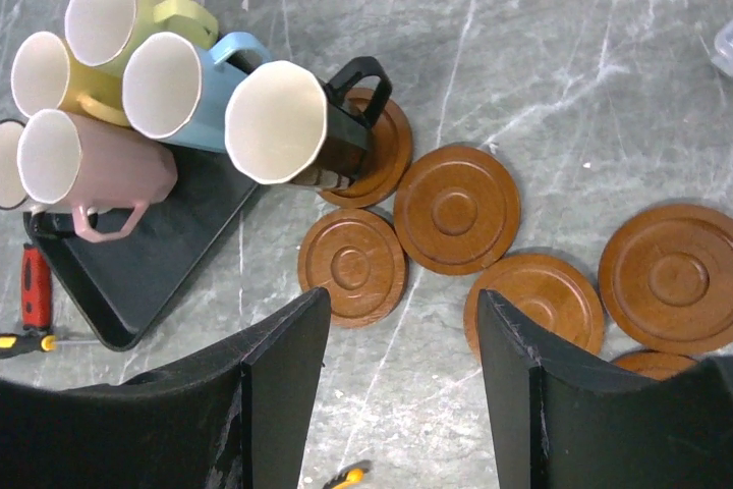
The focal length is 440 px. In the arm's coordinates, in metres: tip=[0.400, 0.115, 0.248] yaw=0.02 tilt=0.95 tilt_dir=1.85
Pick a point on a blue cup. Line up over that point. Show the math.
Blue cup: at (179, 82)
Spot straight below the gripper: (507, 275)
Offset right in the picture ≈ -0.235 m
Offset up in the picture ≈ 0.151 m
Picture right, in the arm's axes = (cos(yaw), sin(yaw)) = (cos(0.02), sin(0.02)) = (1.000, 0.020)
Picture up, in the arm's axes = (-sin(yaw), cos(yaw)) = (-0.020, 1.000)
Move = offset right × picture right + offset up × picture up = -0.235 × (1.000, 0.020) + 0.151 × (-0.020, 1.000) = (-0.238, 0.146) m
Goal = tip + move = (0.400, 0.115) + (-0.238, 0.146) = (0.162, 0.261) m
Distance to move = √((-0.238)² + 0.146²) = 0.279 m
Lined up already (within 0.02 m)? 0.279 ≥ 0.02, so no
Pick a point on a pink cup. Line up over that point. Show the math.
Pink cup: at (90, 165)
Spot straight below the gripper: (507, 275)
Offset right in the picture ≈ -0.341 m
Offset up in the picture ≈ 0.094 m
Picture right, in the arm's axes = (cos(yaw), sin(yaw)) = (cos(0.02), sin(0.02)) = (1.000, 0.020)
Picture up, in the arm's axes = (-sin(yaw), cos(yaw)) = (-0.020, 1.000)
Move = offset right × picture right + offset up × picture up = -0.341 × (1.000, 0.020) + 0.094 × (-0.020, 1.000) = (-0.343, 0.087) m
Goal = tip + move = (0.400, 0.115) + (-0.343, 0.087) = (0.057, 0.202) m
Distance to move = √((-0.343)² + 0.087²) = 0.354 m
Lined up already (within 0.02 m)? 0.354 ≥ 0.02, so no
